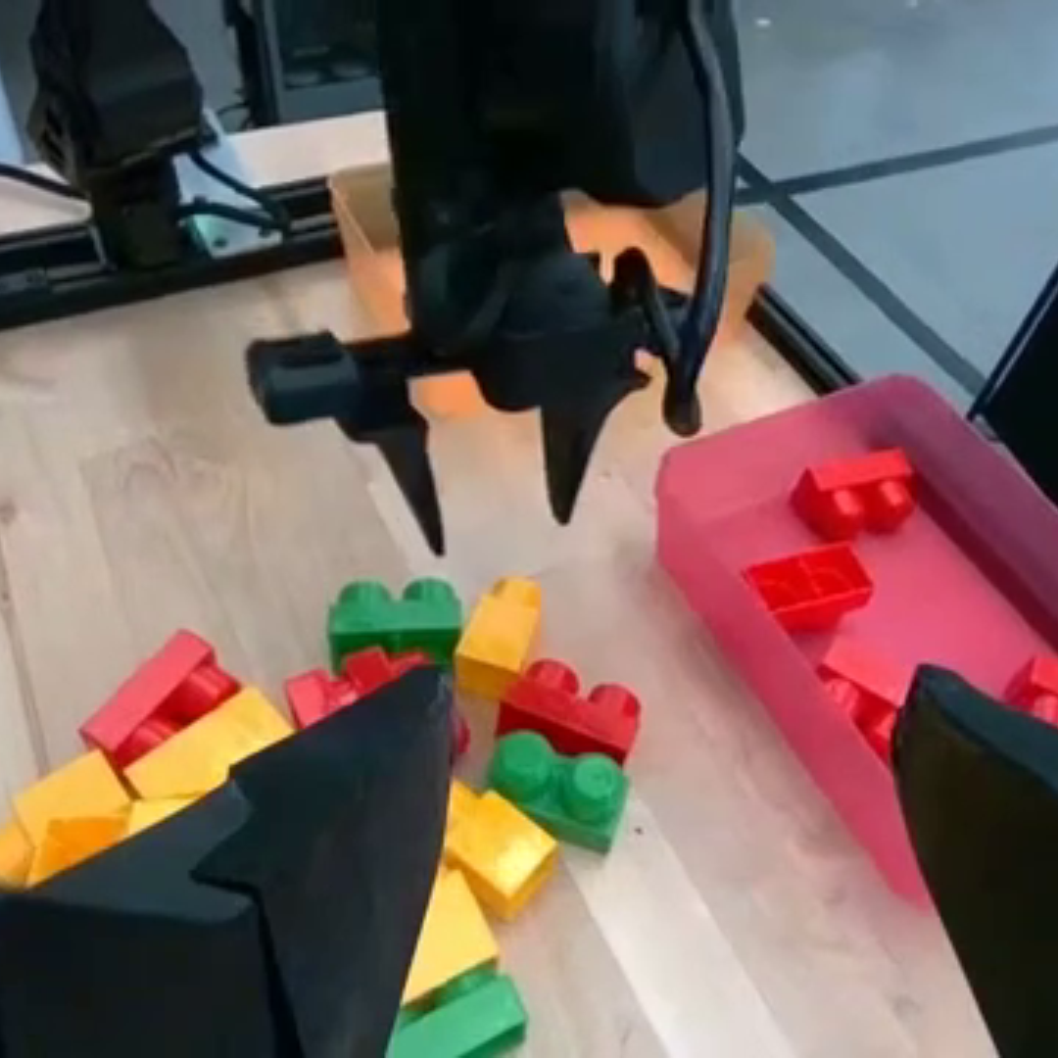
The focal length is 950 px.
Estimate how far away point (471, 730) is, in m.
0.456
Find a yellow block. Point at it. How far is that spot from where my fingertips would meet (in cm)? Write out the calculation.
Where the fingertips would meet: at (684, 697), depth ≈ 10.9 cm
Yellow block: at (501, 847), depth ≈ 39.1 cm
Forward = object depth - fingertip depth = 39.1 - 10.9 = 28.2 cm
Right of the fingertips ≈ -4.8 cm
Down from the fingertips ≈ 11.0 cm
Straight-line distance = √(forward² + right² + down²) = √(28.2² + (-4.8)² + 11.0²) = 30.6 cm
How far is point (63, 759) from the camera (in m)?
0.427
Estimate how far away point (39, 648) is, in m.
0.461
